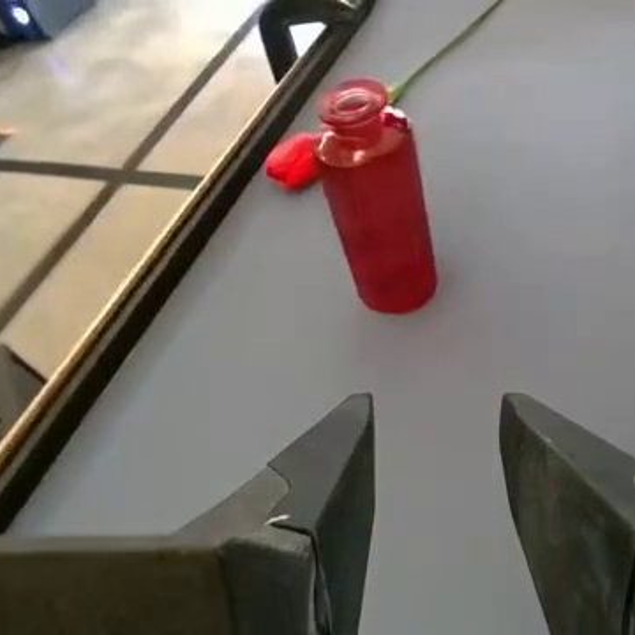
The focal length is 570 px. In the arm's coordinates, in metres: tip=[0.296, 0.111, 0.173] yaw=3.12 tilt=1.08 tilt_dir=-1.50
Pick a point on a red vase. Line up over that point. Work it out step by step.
Red vase: at (366, 143)
Going straight down, the gripper lands: below the picture
Offset right in the picture ~ -0.028 m
Offset up in the picture ~ 0.185 m
Picture right, in the arm's axes = (cos(yaw), sin(yaw)) = (cos(3.12), sin(3.12)) = (-1.000, 0.022)
Picture up, in the arm's axes = (-sin(yaw), cos(yaw)) = (-0.022, -1.000)
Move = offset right * picture right + offset up * picture up = -0.028 * (-1.000, 0.022) + 0.185 * (-0.022, -1.000) = (0.024, -0.186) m
Goal = tip + move = (0.296, 0.111) + (0.024, -0.186) = (0.320, -0.075) m
Distance to move = sqrt(0.024**2 + (-0.186)**2) = 0.188 m
Lined up before the move (within 0.02 m)? 0.188 >= 0.02, so no
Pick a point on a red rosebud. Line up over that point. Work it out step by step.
Red rosebud: at (291, 161)
Going straight down, the gripper lands: below the picture
Offset right in the picture ~ -0.107 m
Offset up in the picture ~ 0.323 m
Picture right, in the arm's axes = (cos(yaw), sin(yaw)) = (cos(3.12), sin(3.12)) = (-1.000, 0.022)
Picture up, in the arm's axes = (-sin(yaw), cos(yaw)) = (-0.022, -1.000)
Move = offset right * picture right + offset up * picture up = -0.107 * (-1.000, 0.022) + 0.323 * (-0.022, -1.000) = (0.100, -0.325) m
Goal = tip + move = (0.296, 0.111) + (0.100, -0.325) = (0.396, -0.214) m
Distance to move = sqrt(0.100**2 + (-0.325)**2) = 0.340 m
Lined up before the move (within 0.02 m)? 0.340 >= 0.02, so no
